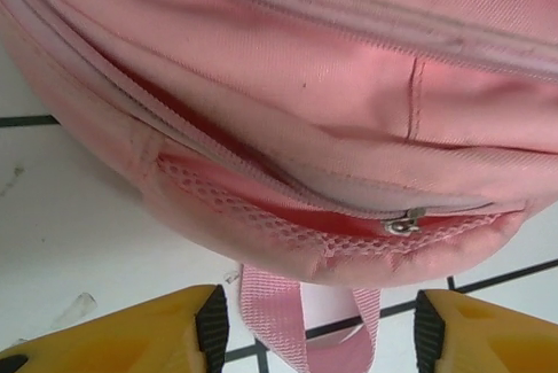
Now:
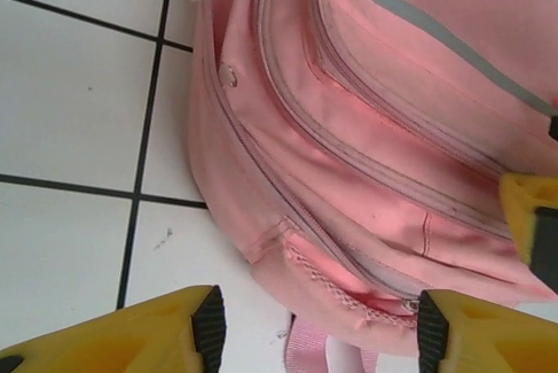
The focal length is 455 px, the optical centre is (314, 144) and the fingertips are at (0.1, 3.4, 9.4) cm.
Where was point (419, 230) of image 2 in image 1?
[400, 94]
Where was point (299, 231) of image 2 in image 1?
[170, 137]
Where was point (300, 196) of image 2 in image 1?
[148, 76]
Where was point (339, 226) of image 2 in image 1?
[236, 117]
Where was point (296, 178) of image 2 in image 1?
[135, 42]
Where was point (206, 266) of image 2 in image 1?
[89, 209]
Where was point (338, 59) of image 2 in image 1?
out of view
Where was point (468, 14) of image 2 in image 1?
out of view
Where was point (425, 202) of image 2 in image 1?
[402, 38]
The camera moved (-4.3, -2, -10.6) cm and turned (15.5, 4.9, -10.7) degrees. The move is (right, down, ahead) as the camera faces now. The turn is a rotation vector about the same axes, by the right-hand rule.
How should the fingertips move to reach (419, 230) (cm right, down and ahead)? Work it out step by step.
Same point in image 1: (400, 94)
Lens distortion: small
With the camera's turn undone = (400, 94) rotated by (-15.5, -4.9, 10.7) degrees = (357, 230)
Parallax in x = 357 - 419 = -62 px
Pixels from centre = 357 - 314 = 43 px
Depth = (focal length × move right - pixels from centre × move ahead) / parallax = (455 × (-4.3) - 43 × (-10.6)) / (-62) = (-1956.5 - (-455.8)) / (-62) = -1500.7 / (-62) = 24.2 cm
Right of the camera = (x - centre x) × depth / focal length = (419 - 314) × 24.2 / 455 = 5.6 cm
Down from the camera = (y - centre y) × depth / focal length = (230 - 144) × 24.2 / 455 = 4.6 cm
From the fingertips = (right, down, depth) - fingertips = (5.6, 4.6, 24.2) - (0.1, 3.4, 9.4) = (5.5, 1.2, 14.8) cm
Between the fingers? no
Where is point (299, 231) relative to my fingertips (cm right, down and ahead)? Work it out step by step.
Same point in image 1: (170, 137)
Lens distortion: small
With the camera's turn undone = (170, 137) rotated by (-15.5, -4.9, 10.7) degrees = (114, 231)
Parallax in x = 114 - 299 = -185 px
Pixels from centre = 114 - 314 = -200 px
Depth = (focal length × move right - pixels from centre × move ahead) / parallax = (455 × (-4.3) - (-200) × (-10.6)) / (-185) = (-1956.5 - 2120) / (-185) = -4076.5 / (-185) = 22.0 cm
Right of the camera = (x - centre x) × depth / focal length = (299 - 314) × 22.0 / 455 = -0.7 cm
Down from the camera = (y - centre y) × depth / focal length = (231 - 144) × 22.0 / 455 = 4.2 cm
From the fingertips = (right, down, depth) - fingertips = (-0.7, 4.2, 22.0) - (0.1, 3.4, 9.4) = (-0.8, 0.8, 12.6) cm
Between the fingers? no
